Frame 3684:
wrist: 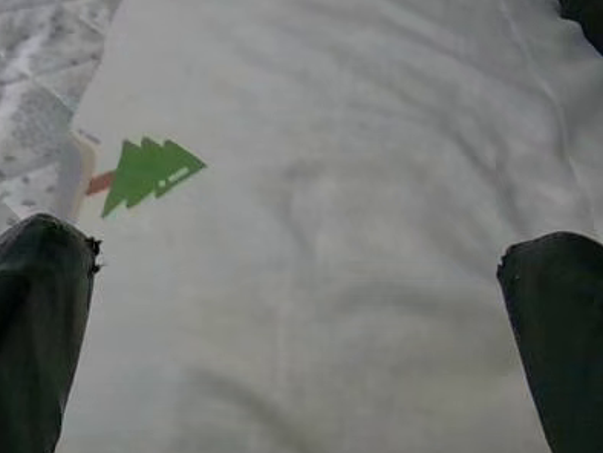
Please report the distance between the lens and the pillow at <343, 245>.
21.0 cm
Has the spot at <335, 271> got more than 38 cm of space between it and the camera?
nope
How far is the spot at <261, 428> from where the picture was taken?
19.1 cm
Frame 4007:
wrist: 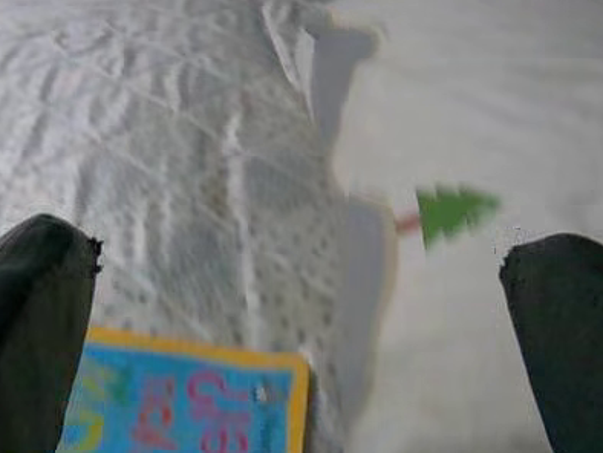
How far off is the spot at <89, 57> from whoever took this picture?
72.8 cm
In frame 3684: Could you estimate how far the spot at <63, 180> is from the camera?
29.4 cm
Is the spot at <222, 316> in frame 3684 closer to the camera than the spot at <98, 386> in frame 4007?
yep
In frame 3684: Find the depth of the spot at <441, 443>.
18.6 cm
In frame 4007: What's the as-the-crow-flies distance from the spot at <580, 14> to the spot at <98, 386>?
40.2 cm
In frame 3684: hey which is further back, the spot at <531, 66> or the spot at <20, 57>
the spot at <20, 57>
